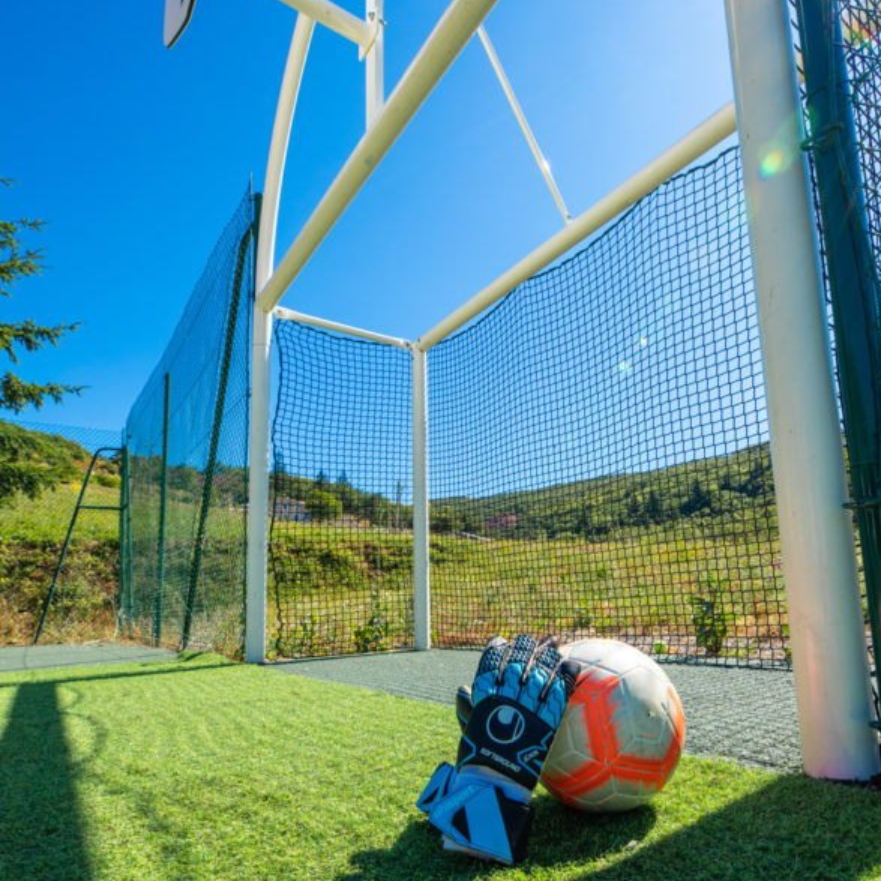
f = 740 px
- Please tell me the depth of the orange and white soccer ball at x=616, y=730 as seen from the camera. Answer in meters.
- 0.97 metres.
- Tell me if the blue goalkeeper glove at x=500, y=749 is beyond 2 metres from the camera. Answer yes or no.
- No.
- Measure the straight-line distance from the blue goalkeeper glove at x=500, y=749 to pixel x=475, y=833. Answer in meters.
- 0.10 metres.
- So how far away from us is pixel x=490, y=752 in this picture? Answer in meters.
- 0.94 metres.
